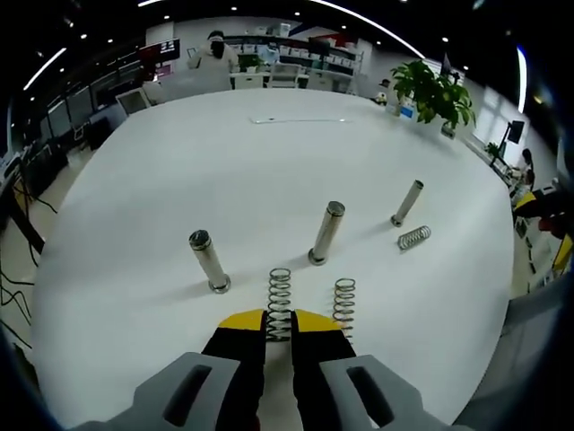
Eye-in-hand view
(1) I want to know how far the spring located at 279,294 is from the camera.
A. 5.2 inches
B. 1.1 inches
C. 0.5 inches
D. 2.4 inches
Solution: A.
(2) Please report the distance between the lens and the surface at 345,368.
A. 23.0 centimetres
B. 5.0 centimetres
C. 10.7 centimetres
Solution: B.
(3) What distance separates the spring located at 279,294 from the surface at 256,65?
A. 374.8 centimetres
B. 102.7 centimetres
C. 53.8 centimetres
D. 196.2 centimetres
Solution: A.
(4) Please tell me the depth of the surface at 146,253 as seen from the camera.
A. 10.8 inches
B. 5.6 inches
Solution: B.
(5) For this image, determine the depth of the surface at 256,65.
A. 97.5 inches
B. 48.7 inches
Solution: A.
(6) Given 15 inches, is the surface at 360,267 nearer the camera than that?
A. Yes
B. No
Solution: A.
